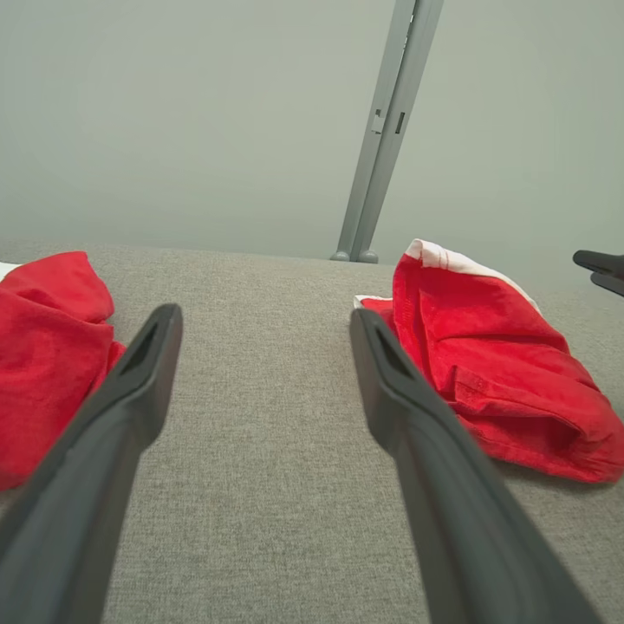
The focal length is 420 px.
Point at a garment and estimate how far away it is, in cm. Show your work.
Location: (486, 349)
Endpoints: (403, 256), (602, 481)
Size in pixels = √((602 − 403)² + (481 − 256)²) = 300 px
Physical size ≈ 17.3 cm
Distance = focal length × physical size / size in pixels = 420 × 17.3 / 300 = 24.2 cm
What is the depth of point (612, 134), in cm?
68.2
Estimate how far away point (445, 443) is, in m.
0.071
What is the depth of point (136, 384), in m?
0.083
